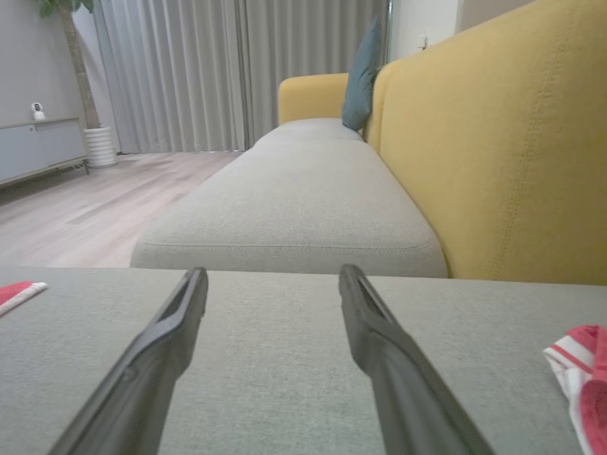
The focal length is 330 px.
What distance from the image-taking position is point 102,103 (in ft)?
11.233

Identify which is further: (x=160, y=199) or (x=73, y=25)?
(x=73, y=25)

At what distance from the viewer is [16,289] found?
1.027 feet

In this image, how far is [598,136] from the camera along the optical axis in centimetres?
38.7

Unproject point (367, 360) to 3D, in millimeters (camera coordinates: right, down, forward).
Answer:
(16, 34, 82)

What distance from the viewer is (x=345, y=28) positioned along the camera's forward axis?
3278 mm

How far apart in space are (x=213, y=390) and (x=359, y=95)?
168.4 centimetres

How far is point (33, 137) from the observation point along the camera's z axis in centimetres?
220.0

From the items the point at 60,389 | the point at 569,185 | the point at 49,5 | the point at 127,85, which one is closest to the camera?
the point at 60,389

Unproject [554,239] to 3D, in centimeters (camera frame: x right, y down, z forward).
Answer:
(31.2, 1.6, 43.5)

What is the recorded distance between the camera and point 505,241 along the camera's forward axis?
46.1 cm

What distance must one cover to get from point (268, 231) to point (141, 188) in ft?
6.724

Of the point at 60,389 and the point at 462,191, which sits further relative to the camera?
the point at 462,191

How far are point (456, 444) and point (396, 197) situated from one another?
0.692 metres

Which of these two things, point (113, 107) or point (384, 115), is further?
point (113, 107)

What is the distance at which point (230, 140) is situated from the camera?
3.698m

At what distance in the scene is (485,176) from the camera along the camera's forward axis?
0.477 m

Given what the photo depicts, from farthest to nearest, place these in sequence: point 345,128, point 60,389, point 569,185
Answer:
point 345,128 > point 569,185 > point 60,389

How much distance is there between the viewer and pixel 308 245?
0.533 m

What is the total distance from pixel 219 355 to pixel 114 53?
4239 millimetres

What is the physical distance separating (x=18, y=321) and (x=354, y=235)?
44.8 centimetres

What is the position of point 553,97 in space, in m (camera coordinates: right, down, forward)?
(0.275, -0.143, 0.392)

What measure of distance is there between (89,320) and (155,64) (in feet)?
12.849
